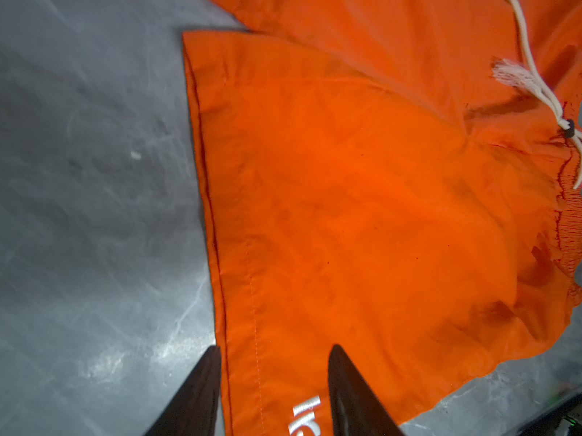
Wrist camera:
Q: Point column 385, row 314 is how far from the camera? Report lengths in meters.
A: Point column 385, row 314 sits about 0.229 meters away.
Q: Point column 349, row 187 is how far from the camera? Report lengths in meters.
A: Point column 349, row 187 sits about 0.201 meters away.
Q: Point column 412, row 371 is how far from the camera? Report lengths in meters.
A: Point column 412, row 371 sits about 0.247 meters away.
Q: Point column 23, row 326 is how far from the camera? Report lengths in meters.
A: Point column 23, row 326 sits about 0.118 meters away.
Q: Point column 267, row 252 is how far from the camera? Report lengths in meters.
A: Point column 267, row 252 sits about 0.175 meters away.
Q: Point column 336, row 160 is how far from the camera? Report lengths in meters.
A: Point column 336, row 160 sits about 0.193 meters away.
